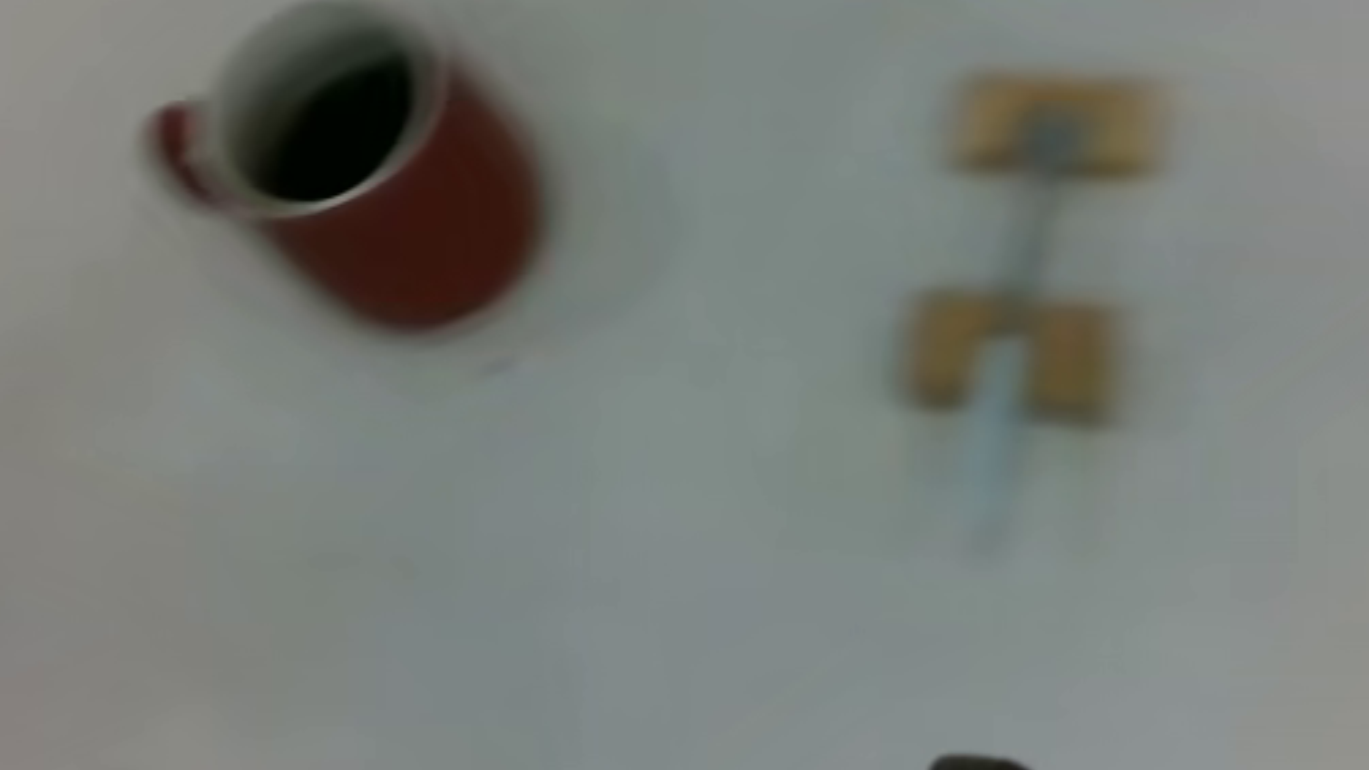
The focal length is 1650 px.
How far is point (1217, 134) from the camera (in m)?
0.526
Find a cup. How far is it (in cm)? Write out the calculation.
Pixel: (341, 134)
Opposite edges: (229, 58), (525, 271)
Size in the image = sqrt((525 - 229)**2 + (271 - 58)**2) = 365 px
Physical size ~ 11.4 cm
Depth = focal length * physical size / size in the image = 1650 * 11.4 / 365 = 51.5 cm
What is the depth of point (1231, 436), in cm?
48.8
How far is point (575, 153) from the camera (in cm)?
57.9
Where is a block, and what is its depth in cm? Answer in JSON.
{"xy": [1122, 107], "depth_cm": 53.1}
